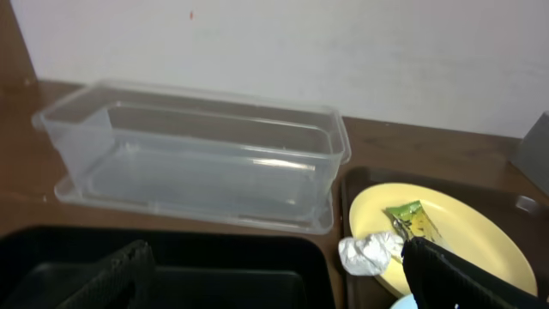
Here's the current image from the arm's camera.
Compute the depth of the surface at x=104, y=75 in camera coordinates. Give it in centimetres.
58.6 cm.

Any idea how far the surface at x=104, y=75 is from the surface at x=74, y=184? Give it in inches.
14.0 in.

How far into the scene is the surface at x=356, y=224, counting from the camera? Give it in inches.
12.5 in.

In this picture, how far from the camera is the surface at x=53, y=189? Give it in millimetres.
335 mm.

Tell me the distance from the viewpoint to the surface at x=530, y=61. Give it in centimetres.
53.0 cm.

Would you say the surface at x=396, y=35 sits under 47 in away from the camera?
Yep.

